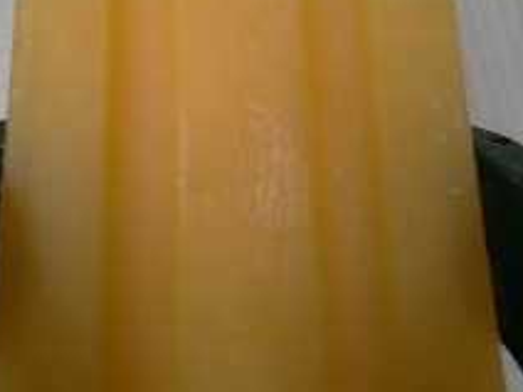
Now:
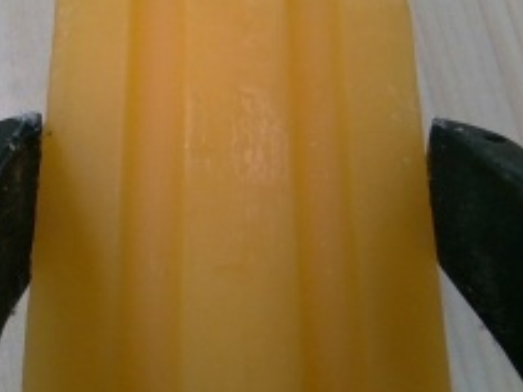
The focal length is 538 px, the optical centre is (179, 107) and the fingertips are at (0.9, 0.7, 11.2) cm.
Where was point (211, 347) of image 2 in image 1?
out of view
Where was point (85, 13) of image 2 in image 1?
[51, 11]
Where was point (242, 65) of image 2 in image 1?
[249, 76]
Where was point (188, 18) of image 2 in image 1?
[174, 16]
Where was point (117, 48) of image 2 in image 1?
[88, 53]
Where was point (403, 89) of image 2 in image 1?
[448, 103]
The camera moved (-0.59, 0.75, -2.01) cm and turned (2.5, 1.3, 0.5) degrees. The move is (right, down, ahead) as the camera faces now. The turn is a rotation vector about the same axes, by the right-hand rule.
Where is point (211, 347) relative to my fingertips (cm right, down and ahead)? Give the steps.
Same point in image 1: out of view, so can't triangulate
Estimated depth ≈ 10.2 cm
Right of the camera = (x − centre x) × depth / focal length = (211 − 179) × 10.2 / 538 = 0.6 cm
Down from the camera = (y − centre y) × depth / focal length = (347 − 107) × 10.2 / 538 = 4.6 cm
From the fingertips = (right, down, depth) − fingertips = (0.6, 4.6, 10.2) − (0.9, 0.7, 11.2) = (-0.3, 3.9, -1.0) cm
Between the fingers? no
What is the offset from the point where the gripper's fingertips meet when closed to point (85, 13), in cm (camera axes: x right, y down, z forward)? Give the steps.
Same point in image 1: (51, 11)
Lens distortion: small
With the camera's turn undone = (51, 11) rotated by (-2.5, -1.3, -0.5) degrees = (38, 36)
Shift in x = 38 − 85 = -47 px
Pixels from centre = 38 − 179 = -141 px
Depth = (focal length × move right − pixels from centre × move ahead) / shift = (538 × (-0.59) − (-141) × (-2.01)) / (-47) = (-317.42 − 283.41) / (-47) = -600.83 / (-47) = 12.8 cm
Right of the camera = (x − centre x) × depth / focal length = (85 − 179) × 12.8 / 538 = -2.2 cm
Down from the camera = (y − centre y) × depth / focal length = (13 − 107) × 12.8 / 538 = -2.2 cm
From the fingertips = (right, down, depth) − fingertips = (-2.2, -2.2, 12.8) − (0.9, 0.7, 11.2) = (-3.1, -2.9, 1.6) cm
Between the fingers? no
